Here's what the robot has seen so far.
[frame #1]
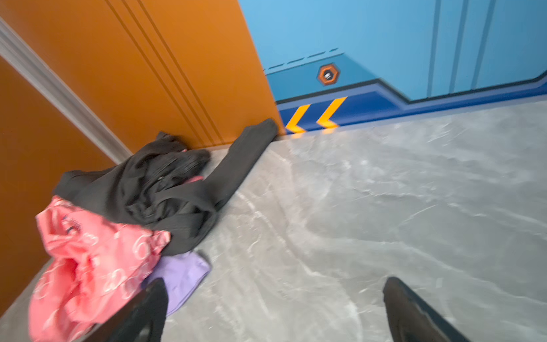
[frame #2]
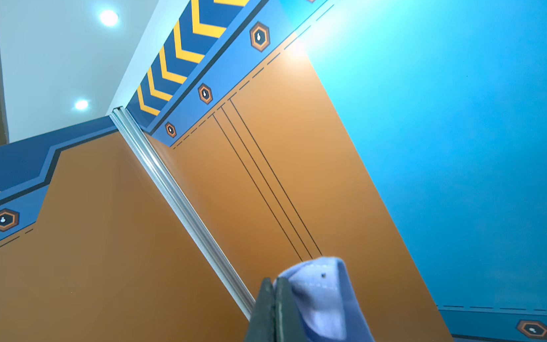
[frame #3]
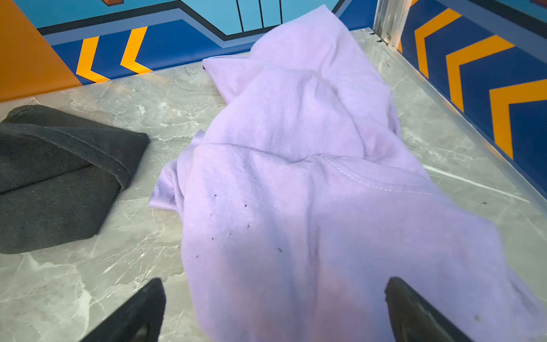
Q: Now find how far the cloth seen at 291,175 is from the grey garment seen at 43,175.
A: roughly 8.4 inches
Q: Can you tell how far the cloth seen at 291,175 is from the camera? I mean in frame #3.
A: roughly 6.4 inches
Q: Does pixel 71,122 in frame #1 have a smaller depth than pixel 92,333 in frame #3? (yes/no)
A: no
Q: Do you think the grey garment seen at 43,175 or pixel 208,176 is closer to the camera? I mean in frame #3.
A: pixel 208,176
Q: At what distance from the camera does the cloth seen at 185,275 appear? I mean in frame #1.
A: roughly 15.2 inches
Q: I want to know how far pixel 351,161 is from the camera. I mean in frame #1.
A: roughly 17.1 inches
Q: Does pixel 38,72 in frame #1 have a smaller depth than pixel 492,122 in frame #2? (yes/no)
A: no
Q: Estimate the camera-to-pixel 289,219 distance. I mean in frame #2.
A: roughly 23.1 inches
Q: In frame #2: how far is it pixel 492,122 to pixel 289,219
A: roughly 16.8 inches
